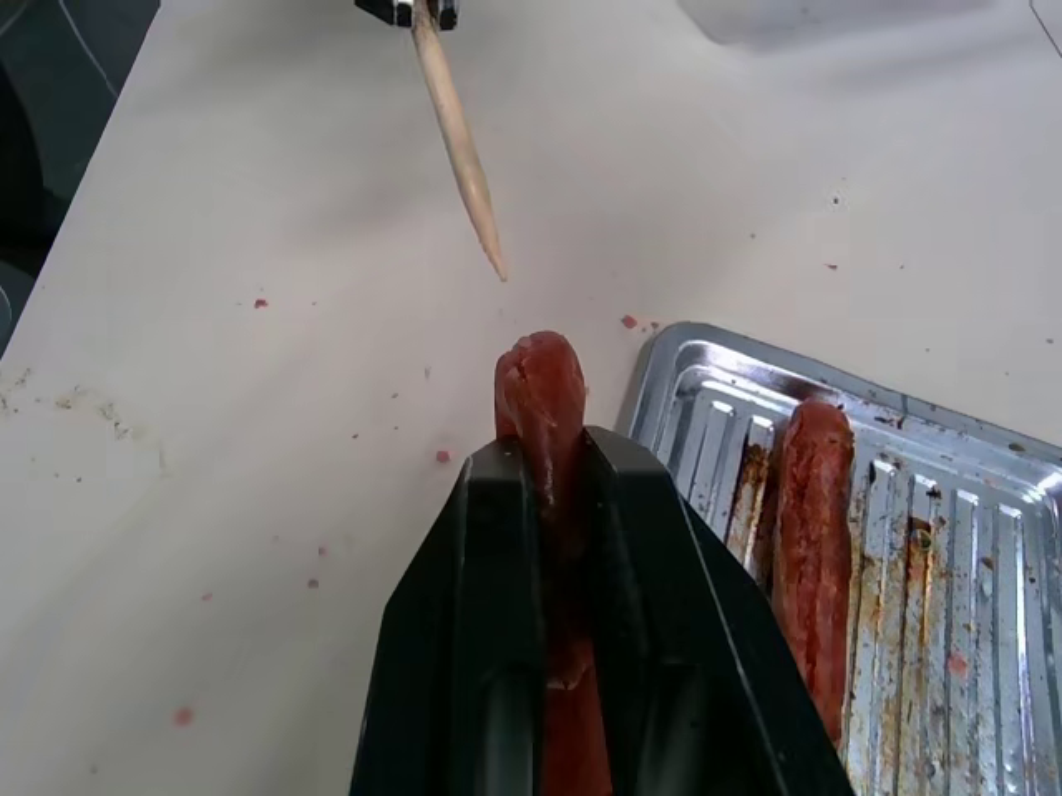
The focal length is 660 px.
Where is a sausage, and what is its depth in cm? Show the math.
Location: (813, 546)
Opposite edges: (774, 570), (851, 573)
Apparent size = sqrt((851 - 774)^2 + (573 - 570)^2) = 77 px
Actual size ≈ 1.9 cm
Depth = focal length * actual size / apparent size = 660 * 1.9 / 77 = 16.3 cm
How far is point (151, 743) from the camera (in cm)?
14.9
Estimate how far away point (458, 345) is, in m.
0.20
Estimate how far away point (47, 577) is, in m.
0.16
